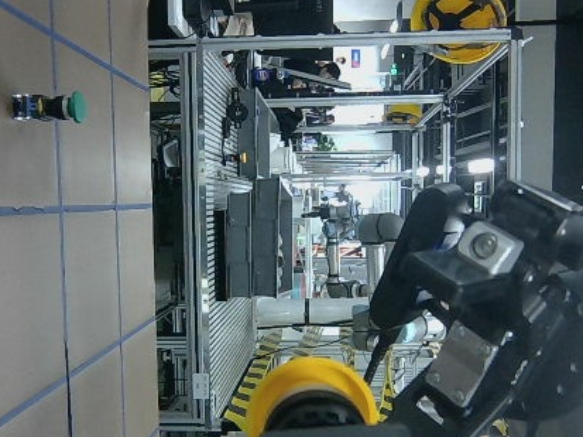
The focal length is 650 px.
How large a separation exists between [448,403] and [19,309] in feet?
2.15

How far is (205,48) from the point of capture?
2004mm

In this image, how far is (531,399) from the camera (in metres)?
0.30

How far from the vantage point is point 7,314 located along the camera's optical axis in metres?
0.76

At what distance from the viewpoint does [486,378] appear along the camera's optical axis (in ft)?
0.87

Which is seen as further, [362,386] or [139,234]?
[139,234]

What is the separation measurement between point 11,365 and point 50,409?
0.13 metres

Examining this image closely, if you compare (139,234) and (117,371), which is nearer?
(117,371)

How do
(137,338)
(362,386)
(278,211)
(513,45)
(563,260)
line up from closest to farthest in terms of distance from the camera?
(362,386)
(563,260)
(137,338)
(513,45)
(278,211)

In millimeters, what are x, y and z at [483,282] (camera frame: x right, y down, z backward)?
(71, 24, -242)

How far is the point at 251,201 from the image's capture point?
2233 millimetres

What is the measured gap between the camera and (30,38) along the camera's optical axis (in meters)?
0.84

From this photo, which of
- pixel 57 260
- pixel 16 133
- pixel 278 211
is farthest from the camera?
pixel 278 211

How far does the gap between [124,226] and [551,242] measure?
1032 millimetres

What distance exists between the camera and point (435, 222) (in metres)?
0.31

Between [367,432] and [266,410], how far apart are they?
40mm

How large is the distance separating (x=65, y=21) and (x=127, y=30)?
0.30 m

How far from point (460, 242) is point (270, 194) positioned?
198.8 centimetres

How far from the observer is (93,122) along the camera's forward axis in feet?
3.48

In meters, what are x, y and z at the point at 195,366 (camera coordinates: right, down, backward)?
(-0.288, 0.445, -1.939)

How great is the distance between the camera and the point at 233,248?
7.297ft

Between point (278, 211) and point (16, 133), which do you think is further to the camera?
point (278, 211)

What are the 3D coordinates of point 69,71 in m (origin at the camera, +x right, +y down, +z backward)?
(-0.325, -0.215, -0.968)
